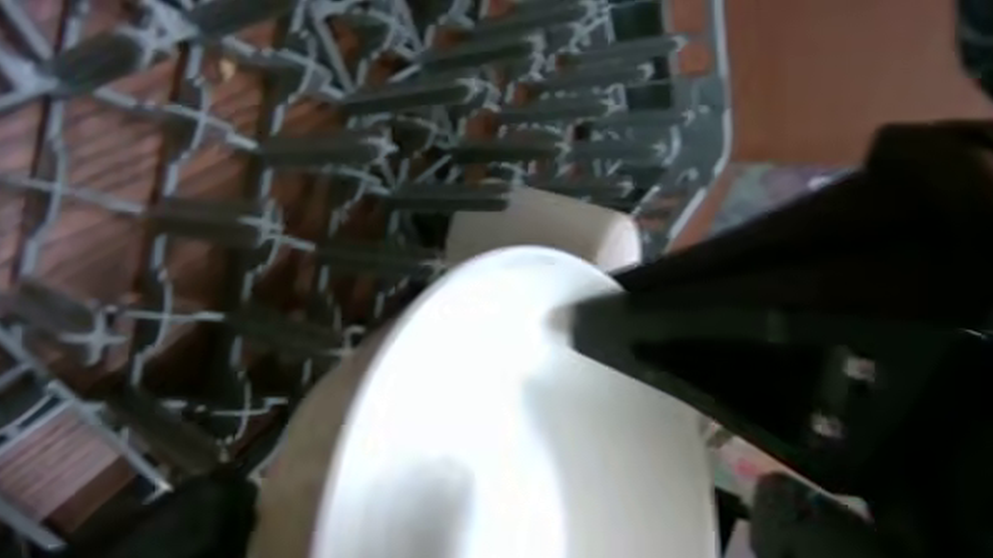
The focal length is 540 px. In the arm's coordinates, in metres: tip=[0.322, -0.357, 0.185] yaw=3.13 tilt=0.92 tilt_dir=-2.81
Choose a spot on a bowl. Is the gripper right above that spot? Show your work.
Bowl: at (518, 433)
Going straight down, the gripper lands at: (150, 335)
Offset right in the picture ≈ 0.045 m
Offset up in the picture ≈ -0.012 m
Picture right, in the arm's axes = (cos(yaw), sin(yaw)) = (cos(3.13), sin(3.13)) = (-1.000, 0.012)
Picture up, in the arm's axes = (-sin(yaw), cos(yaw)) = (-0.012, -1.000)
Move = offset right × picture right + offset up × picture up = 0.045 × (-1.000, 0.012) + (-0.012) × (-0.012, -1.000) = (-0.045, 0.013) m
New position = tip + move = (0.322, -0.357) + (-0.045, 0.013) = (0.277, -0.344) m
Length of the move = √((-0.045)² + 0.013²) = 0.047 m
Lined up (within 0.02 m)? 0.047 ≥ 0.02, so no
